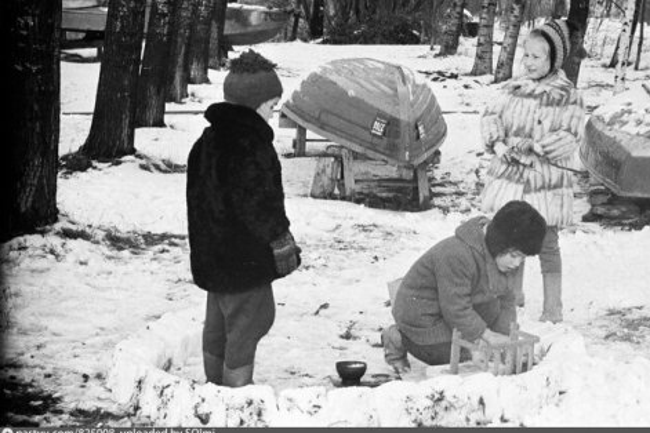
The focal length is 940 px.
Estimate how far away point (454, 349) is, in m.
4.66
